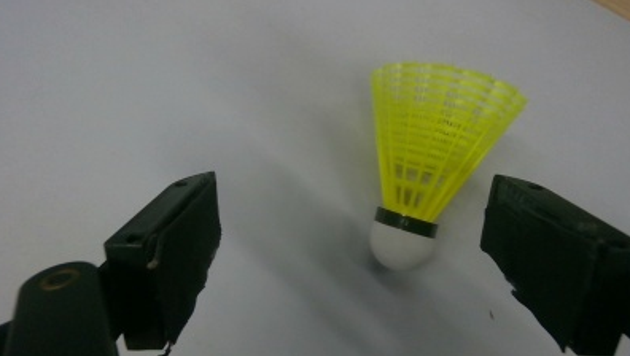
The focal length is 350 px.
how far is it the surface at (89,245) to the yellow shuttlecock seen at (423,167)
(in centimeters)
~15.1 cm

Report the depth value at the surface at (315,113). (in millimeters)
~176 mm

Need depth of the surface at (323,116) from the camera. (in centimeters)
~17.5 cm

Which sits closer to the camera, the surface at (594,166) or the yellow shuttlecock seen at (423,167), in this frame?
the yellow shuttlecock seen at (423,167)

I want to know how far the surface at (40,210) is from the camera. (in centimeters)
~16.1 cm

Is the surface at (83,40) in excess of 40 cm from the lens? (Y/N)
N

